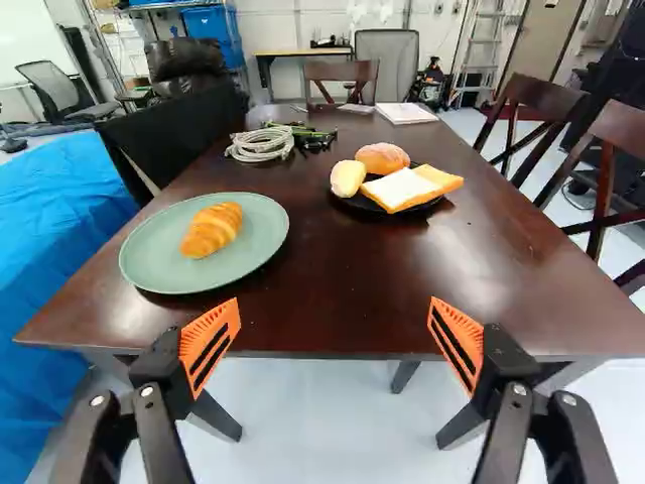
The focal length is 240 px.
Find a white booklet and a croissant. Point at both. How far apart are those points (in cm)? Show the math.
White booklet: pixel (399, 113), depth ≈ 95.9 cm
Croissant: pixel (214, 227), depth ≈ 37.3 cm
Difference in the image plane ≈ 68.9 cm
Depth difference = 95.9 − 37.3 = 58.6 cm
Straight-line distance = √(difference in the image plane² + depth difference²) = √(68.9² + 58.6²) = 90.4 cm
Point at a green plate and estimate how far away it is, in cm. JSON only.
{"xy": [153, 264], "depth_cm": 35.2}
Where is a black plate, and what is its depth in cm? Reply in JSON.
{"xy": [359, 202], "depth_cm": 47.6}
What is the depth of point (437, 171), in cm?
52.0
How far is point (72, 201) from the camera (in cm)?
89.3
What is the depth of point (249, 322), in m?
0.291
